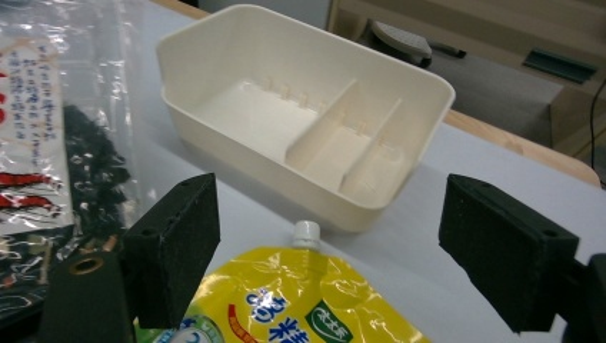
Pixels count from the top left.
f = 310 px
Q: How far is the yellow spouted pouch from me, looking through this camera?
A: 8.2 inches
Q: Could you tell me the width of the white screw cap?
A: 0.7 inches
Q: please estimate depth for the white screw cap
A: 8.9 inches
